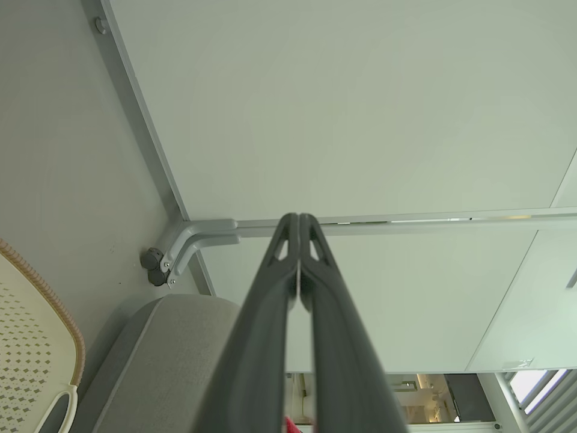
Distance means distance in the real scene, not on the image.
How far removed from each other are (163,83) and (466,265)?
1106 mm

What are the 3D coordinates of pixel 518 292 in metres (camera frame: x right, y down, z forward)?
(0.880, 0.291, 1.107)

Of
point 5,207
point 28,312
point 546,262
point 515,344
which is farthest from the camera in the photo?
point 515,344

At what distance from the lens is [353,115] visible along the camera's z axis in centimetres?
73.0

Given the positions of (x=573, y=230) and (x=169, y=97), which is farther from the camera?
(x=573, y=230)

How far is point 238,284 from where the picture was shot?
3.739 ft

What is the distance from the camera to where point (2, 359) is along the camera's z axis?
17.07 inches

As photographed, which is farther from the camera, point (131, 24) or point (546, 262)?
point (546, 262)

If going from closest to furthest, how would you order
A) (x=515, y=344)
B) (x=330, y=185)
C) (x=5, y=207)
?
(x=5, y=207), (x=330, y=185), (x=515, y=344)

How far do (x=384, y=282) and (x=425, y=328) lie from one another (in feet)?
1.195

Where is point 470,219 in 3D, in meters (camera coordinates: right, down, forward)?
(0.573, 0.010, 0.916)

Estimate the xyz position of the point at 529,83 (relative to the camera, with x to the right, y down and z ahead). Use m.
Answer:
(0.557, -0.307, 0.648)

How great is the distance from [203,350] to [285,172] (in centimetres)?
49.5

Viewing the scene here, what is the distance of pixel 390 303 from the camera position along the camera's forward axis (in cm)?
116.9

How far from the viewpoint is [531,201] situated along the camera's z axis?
84.9 centimetres

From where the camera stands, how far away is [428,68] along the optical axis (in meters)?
0.649

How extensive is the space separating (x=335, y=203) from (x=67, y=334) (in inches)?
27.46

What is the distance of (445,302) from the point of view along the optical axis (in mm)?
1151

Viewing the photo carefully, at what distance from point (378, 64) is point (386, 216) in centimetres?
44.6

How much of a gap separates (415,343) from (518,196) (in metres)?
0.799

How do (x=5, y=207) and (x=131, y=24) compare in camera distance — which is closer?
(x=5, y=207)

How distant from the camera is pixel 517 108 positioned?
2.254 ft

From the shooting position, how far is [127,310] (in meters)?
0.773
